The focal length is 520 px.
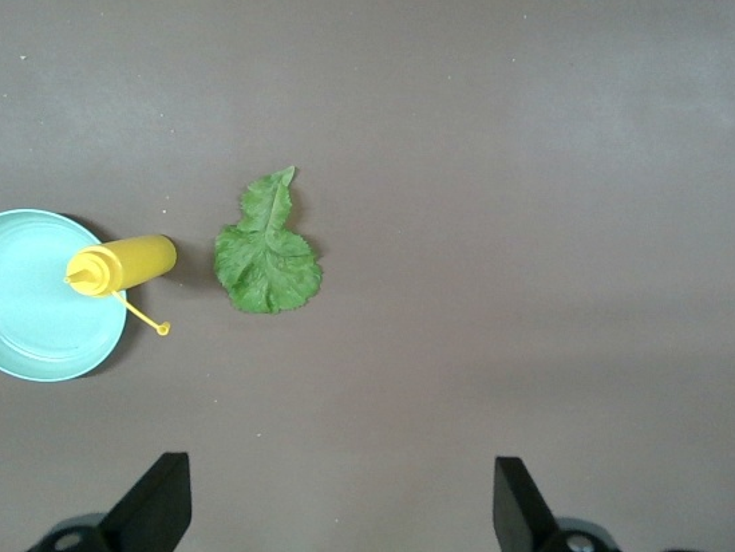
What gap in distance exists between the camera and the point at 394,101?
576 mm

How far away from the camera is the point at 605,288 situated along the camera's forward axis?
611mm

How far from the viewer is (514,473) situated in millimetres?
132

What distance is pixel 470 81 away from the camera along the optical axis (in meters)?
0.57

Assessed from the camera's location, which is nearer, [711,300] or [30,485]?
[711,300]

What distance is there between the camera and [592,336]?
620 millimetres

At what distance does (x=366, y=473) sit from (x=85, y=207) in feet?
1.52

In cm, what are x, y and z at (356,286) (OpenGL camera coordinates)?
(-1.2, -1.2, -61.2)

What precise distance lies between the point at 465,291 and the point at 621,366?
0.718 ft

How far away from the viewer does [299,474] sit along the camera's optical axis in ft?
2.14

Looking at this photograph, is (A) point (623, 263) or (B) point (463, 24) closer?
(B) point (463, 24)

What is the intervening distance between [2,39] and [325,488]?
0.63 m

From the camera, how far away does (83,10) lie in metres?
0.56

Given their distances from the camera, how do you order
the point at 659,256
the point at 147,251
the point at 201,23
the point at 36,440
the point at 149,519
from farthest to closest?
1. the point at 36,440
2. the point at 659,256
3. the point at 201,23
4. the point at 147,251
5. the point at 149,519

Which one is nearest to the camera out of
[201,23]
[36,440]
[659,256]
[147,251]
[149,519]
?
[149,519]

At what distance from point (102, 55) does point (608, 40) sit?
55.6cm

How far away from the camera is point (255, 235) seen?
593 mm

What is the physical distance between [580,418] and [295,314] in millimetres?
377

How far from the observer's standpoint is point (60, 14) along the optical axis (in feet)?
1.85

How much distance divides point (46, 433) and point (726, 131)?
888mm

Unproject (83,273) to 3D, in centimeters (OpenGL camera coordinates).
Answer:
(-24.4, 0.2, -45.0)

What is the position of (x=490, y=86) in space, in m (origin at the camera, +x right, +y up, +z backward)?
(0.137, 0.211, -0.573)

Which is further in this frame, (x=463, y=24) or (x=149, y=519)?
(x=463, y=24)
